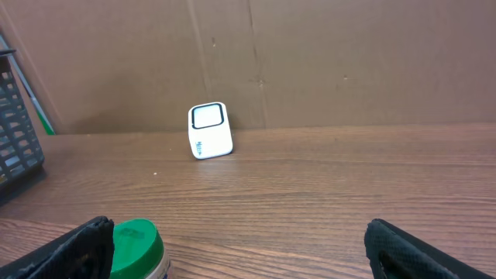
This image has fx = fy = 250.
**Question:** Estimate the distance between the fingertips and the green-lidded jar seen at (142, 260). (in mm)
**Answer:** 176 millimetres

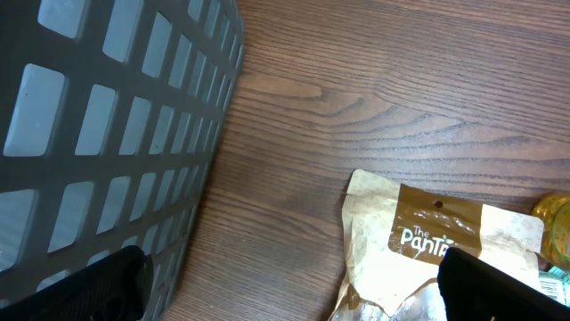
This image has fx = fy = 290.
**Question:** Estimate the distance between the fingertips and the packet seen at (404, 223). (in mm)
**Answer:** 177 millimetres

